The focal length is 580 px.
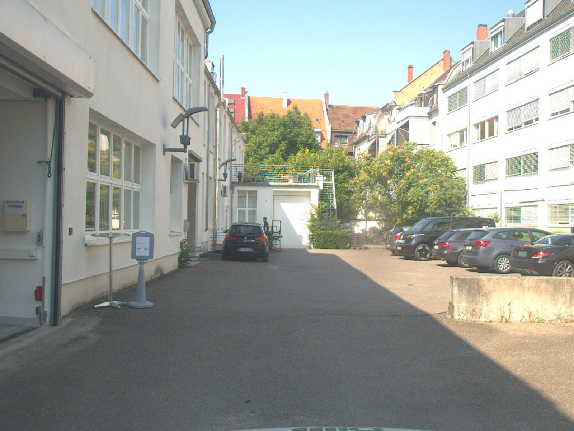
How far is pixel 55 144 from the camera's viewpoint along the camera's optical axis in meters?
8.42

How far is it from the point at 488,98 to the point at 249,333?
3797 cm

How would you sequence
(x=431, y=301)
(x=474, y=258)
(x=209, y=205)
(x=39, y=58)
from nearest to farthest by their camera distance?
(x=39, y=58) → (x=431, y=301) → (x=474, y=258) → (x=209, y=205)

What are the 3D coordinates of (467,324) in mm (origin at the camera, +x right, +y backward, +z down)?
(2690, -8539, 1540)

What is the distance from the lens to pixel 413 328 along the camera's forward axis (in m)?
8.19

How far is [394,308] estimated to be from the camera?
33.0 feet

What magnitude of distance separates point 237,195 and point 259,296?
27.3m

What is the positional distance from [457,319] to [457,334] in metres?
1.04

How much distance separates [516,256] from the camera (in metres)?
16.3

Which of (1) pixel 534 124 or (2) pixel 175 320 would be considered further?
(1) pixel 534 124

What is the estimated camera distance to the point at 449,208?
4592 cm

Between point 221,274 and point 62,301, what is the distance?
7753 millimetres

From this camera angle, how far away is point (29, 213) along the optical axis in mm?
8266

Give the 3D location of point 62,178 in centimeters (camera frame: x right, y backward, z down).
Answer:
(-322, -841, -50)

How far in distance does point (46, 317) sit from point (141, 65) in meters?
6.17

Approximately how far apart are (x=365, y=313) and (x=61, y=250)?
4714 millimetres

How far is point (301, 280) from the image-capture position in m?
15.2

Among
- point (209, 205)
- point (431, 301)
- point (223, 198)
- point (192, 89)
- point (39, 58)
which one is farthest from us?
point (223, 198)

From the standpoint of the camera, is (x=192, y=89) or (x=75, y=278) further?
(x=192, y=89)

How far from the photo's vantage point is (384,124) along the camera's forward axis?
67274 millimetres

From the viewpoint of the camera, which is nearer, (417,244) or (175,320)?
(175,320)

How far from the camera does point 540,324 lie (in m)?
8.75

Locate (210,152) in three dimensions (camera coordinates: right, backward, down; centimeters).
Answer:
(-367, -2793, -289)
